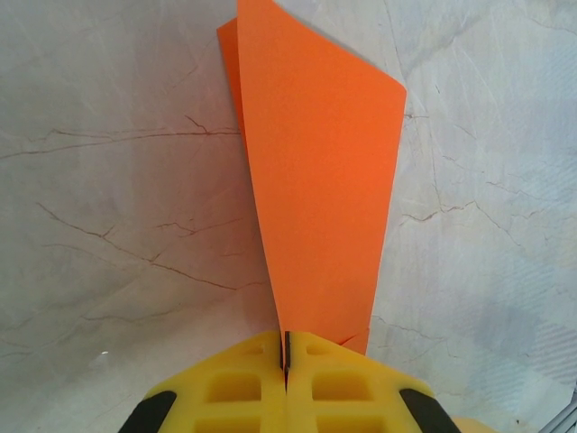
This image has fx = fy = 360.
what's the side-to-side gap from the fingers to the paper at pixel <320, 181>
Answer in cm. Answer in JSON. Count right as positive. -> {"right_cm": 1.3}
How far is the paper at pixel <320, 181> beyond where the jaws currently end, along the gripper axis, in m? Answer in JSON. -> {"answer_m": 0.055}
